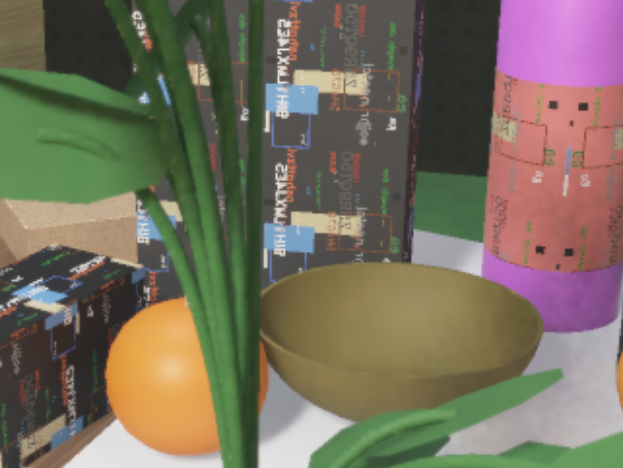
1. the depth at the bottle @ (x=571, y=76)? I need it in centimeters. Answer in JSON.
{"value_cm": 84}
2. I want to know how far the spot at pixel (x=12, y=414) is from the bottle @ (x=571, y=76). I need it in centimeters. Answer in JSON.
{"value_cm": 37}
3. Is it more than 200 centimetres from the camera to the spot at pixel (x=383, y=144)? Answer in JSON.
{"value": false}
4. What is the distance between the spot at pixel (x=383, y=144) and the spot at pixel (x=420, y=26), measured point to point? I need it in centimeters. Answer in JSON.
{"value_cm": 7}
